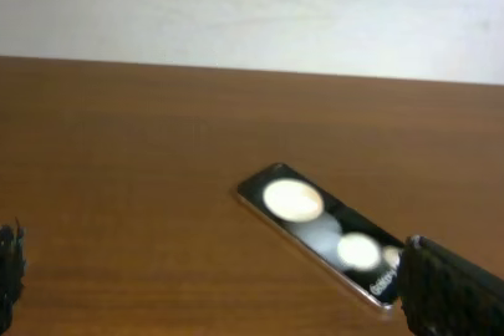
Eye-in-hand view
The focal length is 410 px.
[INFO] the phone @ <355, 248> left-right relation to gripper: right
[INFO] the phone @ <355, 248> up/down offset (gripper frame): down by 181 millimetres
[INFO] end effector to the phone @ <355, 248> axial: 186 millimetres
